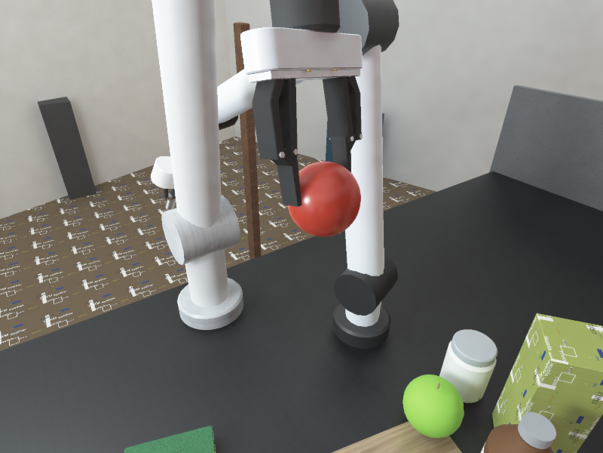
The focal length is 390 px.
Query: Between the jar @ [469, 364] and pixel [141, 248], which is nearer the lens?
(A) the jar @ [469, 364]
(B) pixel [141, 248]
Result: (A)
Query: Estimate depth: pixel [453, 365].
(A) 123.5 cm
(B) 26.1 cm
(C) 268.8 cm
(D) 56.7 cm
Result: (D)
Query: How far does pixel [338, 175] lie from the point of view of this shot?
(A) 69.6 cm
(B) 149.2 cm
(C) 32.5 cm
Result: (C)
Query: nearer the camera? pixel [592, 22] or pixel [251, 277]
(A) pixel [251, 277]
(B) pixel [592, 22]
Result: (A)
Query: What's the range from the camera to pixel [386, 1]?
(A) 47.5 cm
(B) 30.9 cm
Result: (A)
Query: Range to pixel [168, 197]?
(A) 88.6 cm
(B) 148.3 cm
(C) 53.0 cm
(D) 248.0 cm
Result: (A)
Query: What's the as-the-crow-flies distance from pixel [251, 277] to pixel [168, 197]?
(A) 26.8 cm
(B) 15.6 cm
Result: (A)
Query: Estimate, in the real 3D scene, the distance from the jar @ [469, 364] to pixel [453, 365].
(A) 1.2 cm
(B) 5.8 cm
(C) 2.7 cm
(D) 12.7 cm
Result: (C)
